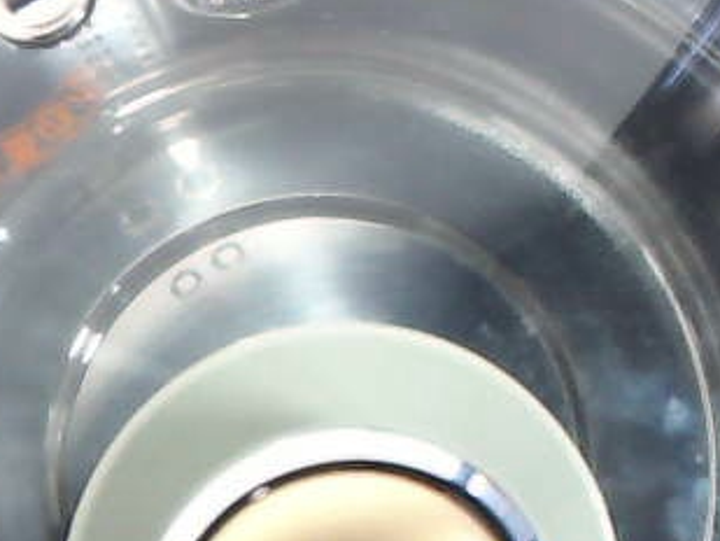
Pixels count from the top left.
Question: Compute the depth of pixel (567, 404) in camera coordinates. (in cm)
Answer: ~26.9 centimetres

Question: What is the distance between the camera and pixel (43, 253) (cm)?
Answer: ~24.4 centimetres

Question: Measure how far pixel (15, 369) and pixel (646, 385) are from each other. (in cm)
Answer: ~15.4 centimetres

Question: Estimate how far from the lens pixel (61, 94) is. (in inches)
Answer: ~7.9 inches

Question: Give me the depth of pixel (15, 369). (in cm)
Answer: ~25.5 centimetres

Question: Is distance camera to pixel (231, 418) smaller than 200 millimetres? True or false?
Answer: True

